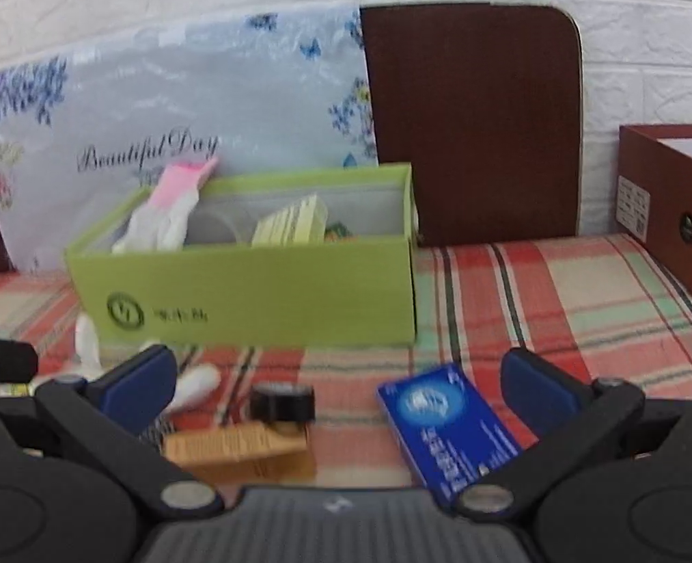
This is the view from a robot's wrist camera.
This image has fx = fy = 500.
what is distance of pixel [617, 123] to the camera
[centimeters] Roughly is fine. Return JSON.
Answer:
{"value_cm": 47}
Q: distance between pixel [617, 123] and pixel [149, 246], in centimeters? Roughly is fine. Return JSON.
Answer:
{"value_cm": 49}
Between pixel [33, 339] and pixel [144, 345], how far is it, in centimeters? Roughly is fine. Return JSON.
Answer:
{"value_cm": 15}
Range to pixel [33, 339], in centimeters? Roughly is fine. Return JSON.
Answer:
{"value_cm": 42}
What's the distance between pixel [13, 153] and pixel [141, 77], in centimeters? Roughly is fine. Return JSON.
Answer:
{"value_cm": 20}
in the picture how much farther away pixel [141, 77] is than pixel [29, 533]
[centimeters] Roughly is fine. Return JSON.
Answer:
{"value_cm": 41}
